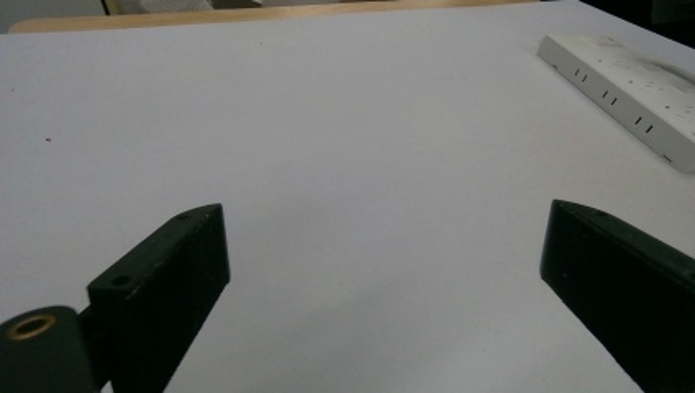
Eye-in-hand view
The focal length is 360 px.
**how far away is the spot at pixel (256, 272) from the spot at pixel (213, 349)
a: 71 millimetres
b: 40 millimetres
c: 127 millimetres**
b: 40 millimetres

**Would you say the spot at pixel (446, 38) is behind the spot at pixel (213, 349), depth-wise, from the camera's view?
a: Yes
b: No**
a: Yes

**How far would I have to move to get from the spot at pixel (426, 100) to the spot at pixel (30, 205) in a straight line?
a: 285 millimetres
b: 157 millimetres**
a: 285 millimetres

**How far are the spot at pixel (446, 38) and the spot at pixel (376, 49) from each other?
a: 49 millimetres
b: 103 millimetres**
b: 103 millimetres

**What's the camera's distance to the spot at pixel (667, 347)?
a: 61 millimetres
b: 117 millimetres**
a: 61 millimetres

